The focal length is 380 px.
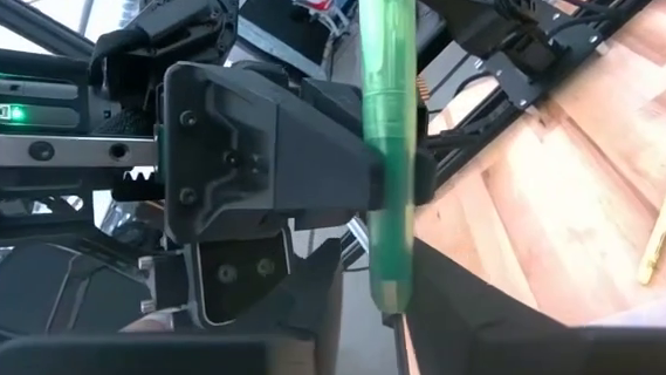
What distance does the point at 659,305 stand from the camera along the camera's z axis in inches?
11.41

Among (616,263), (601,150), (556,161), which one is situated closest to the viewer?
(616,263)

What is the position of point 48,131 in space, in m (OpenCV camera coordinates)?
(-0.092, -0.018, 0.122)

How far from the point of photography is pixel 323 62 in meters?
5.39

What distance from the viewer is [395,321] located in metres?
0.57

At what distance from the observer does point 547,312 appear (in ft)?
1.23

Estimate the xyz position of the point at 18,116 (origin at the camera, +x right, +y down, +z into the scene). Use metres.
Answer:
(-0.097, -0.022, 0.116)

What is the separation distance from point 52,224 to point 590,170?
1.550 ft

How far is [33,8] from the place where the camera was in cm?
50.3

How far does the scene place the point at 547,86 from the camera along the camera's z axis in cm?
49.8

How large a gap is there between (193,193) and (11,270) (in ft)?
7.43

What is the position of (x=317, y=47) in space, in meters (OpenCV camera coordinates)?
(-0.215, -1.987, 5.372)

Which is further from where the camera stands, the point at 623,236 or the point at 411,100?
the point at 623,236

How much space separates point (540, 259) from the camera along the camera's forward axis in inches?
16.13

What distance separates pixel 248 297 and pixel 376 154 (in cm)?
11.2

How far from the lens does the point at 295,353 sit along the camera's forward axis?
0.138 feet

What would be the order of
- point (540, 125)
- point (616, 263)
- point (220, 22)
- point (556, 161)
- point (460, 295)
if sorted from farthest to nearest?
point (540, 125) > point (556, 161) > point (616, 263) > point (220, 22) > point (460, 295)

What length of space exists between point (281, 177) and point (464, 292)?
5.8 cm

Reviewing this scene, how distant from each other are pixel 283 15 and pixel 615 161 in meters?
5.52

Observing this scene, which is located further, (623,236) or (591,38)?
(591,38)

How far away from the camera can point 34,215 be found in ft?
0.40

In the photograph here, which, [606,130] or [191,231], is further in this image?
[606,130]

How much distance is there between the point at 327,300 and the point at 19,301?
88.64 inches
